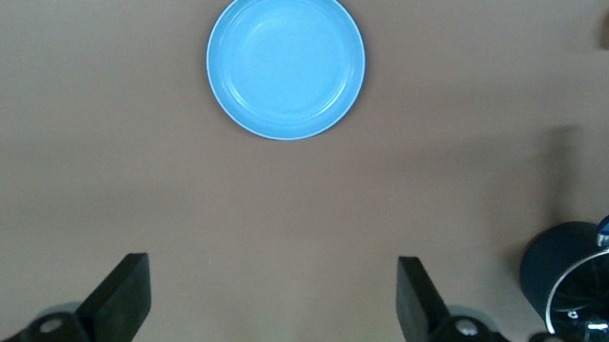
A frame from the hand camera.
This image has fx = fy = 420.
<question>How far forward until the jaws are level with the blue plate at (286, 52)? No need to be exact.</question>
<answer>Approximately 39 cm.</answer>
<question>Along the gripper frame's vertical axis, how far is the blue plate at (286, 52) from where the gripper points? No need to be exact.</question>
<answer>9 cm up.</answer>
